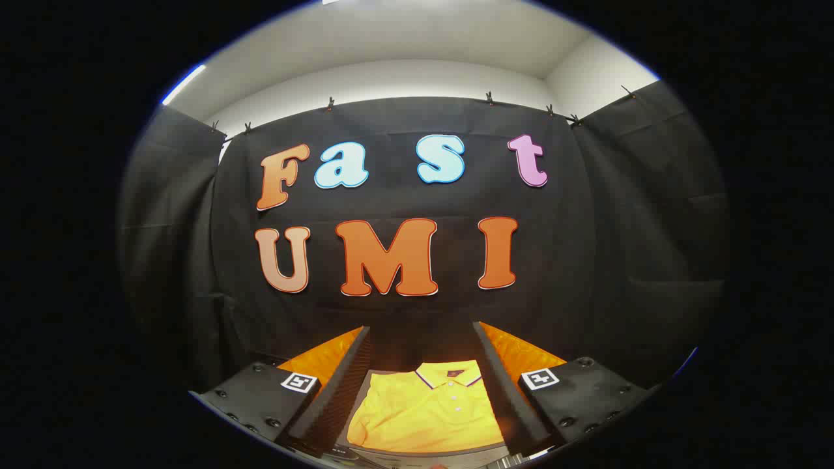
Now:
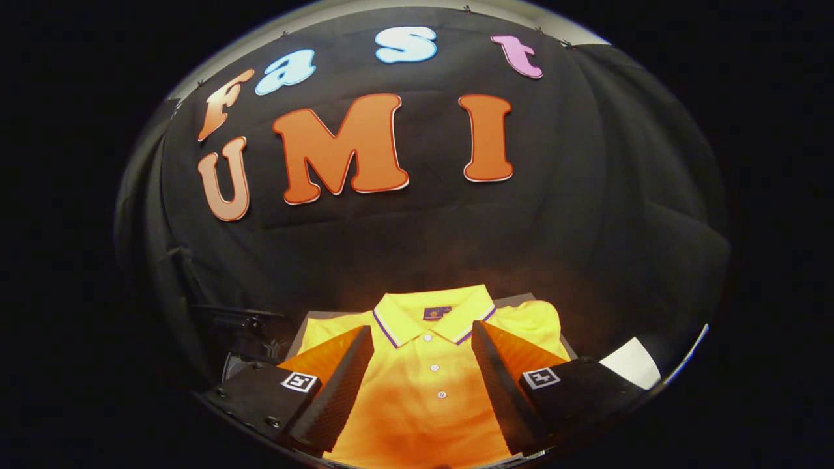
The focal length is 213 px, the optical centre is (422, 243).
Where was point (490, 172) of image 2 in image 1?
[497, 282]
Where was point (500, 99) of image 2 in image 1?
[509, 218]
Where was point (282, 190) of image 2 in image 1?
[340, 283]
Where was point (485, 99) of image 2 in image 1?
[498, 221]
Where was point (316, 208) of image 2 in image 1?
[366, 300]
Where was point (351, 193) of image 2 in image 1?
[394, 294]
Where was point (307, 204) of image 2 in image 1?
[359, 296]
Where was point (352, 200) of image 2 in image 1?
[395, 298]
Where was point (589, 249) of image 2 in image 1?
[581, 327]
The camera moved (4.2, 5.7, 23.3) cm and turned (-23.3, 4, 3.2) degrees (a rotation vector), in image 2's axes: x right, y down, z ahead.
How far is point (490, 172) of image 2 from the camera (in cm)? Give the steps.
Match in image 1: (497, 282)
Lens distortion: too large to triangulate
Depth by eye ≈ 55.4 cm
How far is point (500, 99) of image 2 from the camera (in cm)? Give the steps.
Match in image 1: (509, 218)
Lens distortion: too large to triangulate
Depth by eye ≈ 44.9 cm
